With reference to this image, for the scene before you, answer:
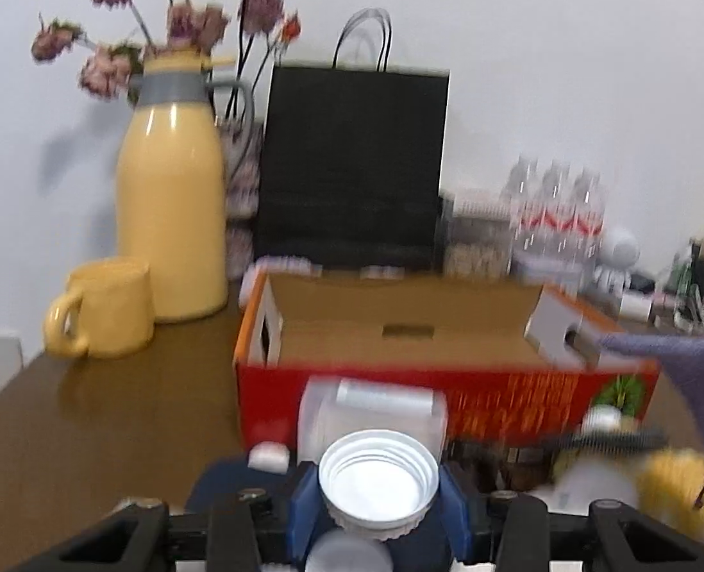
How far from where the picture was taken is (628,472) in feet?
0.735

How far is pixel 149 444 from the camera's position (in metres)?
0.307

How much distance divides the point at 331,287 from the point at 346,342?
61 millimetres

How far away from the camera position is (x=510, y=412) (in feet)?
1.027

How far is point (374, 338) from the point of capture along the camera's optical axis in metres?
0.506

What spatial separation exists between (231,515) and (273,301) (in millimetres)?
408

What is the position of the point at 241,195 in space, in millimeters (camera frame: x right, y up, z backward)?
(-156, 130, -659)

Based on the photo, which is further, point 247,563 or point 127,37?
point 127,37

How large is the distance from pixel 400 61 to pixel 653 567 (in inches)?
30.47

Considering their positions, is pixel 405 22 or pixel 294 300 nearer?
pixel 294 300

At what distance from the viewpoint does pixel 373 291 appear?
512 mm

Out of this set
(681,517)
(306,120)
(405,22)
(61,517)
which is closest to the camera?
(681,517)

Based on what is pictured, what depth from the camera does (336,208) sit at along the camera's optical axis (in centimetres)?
66.9

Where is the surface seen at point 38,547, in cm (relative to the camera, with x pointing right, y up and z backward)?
(-18.5, -14.0, -19.9)

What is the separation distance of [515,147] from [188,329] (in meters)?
0.589

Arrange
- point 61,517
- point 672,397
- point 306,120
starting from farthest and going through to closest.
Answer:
point 306,120 → point 672,397 → point 61,517

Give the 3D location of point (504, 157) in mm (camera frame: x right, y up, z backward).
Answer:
(251, 223, -758)

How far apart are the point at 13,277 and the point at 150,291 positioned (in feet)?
1.839

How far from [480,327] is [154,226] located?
1.269 feet

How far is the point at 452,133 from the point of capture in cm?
74.6

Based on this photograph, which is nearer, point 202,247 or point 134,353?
point 134,353

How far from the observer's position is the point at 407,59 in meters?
0.711

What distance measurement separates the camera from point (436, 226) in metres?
0.690
